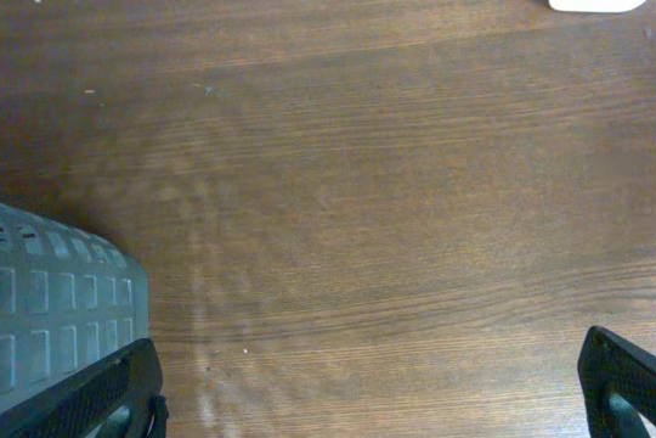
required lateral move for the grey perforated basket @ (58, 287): Left
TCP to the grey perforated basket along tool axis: 5.0 in
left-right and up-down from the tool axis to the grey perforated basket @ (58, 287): Left by 7.3 in, down by 2.8 in
